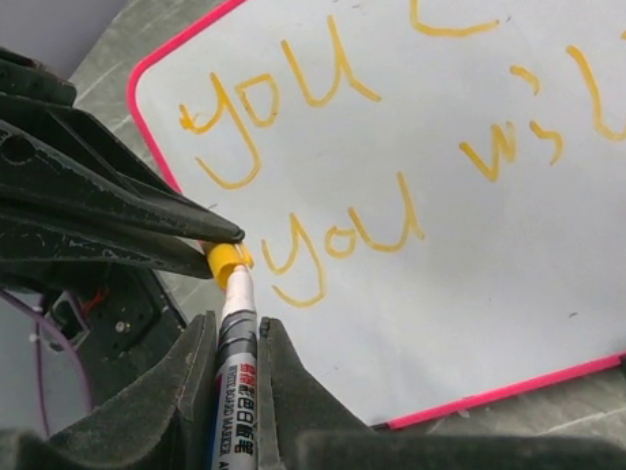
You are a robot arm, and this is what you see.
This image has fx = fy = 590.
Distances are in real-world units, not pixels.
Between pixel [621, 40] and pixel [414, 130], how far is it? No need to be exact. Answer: 10cm
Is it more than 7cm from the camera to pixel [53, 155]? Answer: Yes
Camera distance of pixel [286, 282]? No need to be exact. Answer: 38cm
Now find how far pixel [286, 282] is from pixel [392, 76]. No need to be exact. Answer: 14cm
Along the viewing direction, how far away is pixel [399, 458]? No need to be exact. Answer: 3cm
